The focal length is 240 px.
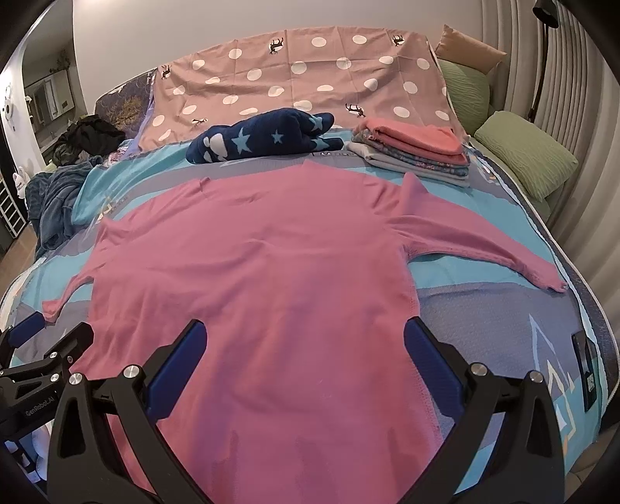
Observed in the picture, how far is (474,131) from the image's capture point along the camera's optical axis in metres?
0.91

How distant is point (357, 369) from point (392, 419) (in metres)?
0.05

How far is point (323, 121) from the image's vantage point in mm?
483

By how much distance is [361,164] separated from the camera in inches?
15.47

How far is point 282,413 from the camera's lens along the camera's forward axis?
14.2cm

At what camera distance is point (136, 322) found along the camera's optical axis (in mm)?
192

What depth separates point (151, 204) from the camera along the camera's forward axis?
0.34 metres

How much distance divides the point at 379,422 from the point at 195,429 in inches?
5.35

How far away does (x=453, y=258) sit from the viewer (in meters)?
0.24

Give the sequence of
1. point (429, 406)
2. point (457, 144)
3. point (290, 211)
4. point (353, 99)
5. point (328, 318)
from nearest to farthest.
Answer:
point (429, 406), point (328, 318), point (290, 211), point (457, 144), point (353, 99)

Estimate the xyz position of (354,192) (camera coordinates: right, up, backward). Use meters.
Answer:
(0.067, 0.084, -0.324)

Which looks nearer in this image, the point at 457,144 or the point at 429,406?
the point at 429,406

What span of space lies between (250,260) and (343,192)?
0.16 meters

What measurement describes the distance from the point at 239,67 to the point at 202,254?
3.466ft

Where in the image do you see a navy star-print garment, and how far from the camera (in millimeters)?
[263, 135], 425 millimeters

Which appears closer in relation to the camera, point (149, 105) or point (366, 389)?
point (366, 389)

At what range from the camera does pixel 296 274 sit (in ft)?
0.76

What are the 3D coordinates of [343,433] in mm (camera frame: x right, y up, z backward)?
(25, -126, -129)
